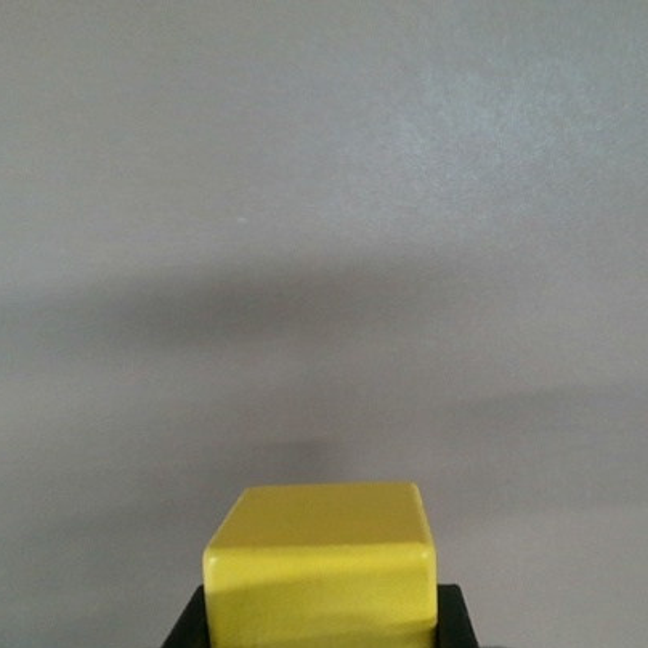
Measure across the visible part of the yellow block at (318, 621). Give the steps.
Actual size ≈ 4.8 cm
Edges: (209, 625), (435, 618)
Size in the image = √((435 - 209)² + (625 - 618)²) = 226 px
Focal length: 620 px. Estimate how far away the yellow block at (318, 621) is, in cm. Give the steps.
Depth = focal length · actual size / size in the image = 620 · 4.8 / 226 = 13.2 cm
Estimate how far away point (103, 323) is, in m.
0.24
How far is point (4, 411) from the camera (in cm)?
25.3
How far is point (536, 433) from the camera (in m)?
0.25
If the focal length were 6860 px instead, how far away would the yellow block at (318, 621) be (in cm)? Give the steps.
Depth = focal length · actual size / size in the image = 6860 · 4.8 / 226 = 145.7 cm
